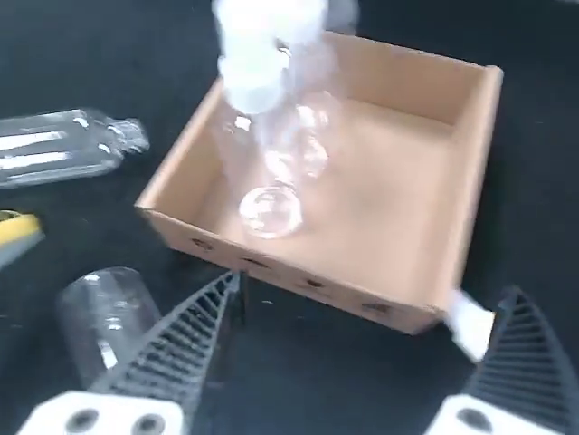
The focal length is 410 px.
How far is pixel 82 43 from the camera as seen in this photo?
315 millimetres

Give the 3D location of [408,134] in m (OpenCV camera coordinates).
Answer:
(0.083, -0.051, 0.274)

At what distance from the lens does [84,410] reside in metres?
0.074

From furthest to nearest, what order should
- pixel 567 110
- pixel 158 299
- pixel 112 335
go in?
pixel 567 110
pixel 158 299
pixel 112 335

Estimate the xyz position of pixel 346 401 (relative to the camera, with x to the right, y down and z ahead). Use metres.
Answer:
(0.032, 0.095, 0.208)

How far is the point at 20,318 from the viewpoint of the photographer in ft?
0.752

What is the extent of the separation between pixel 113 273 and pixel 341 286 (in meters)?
0.115

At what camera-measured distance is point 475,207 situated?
0.816 feet

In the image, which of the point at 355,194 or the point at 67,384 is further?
the point at 355,194

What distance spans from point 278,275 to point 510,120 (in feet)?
0.619

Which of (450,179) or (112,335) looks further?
(450,179)

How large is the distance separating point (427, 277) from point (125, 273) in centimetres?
15.4

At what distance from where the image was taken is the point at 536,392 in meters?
0.077

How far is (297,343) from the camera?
0.220 metres

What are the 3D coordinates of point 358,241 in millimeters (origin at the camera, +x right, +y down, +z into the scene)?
(44, 18, 242)

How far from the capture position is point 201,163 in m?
0.236

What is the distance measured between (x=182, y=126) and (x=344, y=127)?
109mm

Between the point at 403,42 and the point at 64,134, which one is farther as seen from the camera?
the point at 403,42

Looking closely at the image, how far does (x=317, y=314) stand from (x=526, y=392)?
15.3 centimetres

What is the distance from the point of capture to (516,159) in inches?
10.27

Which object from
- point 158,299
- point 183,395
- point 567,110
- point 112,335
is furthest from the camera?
point 567,110

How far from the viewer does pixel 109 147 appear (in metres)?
0.262

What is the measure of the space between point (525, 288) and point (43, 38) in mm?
377
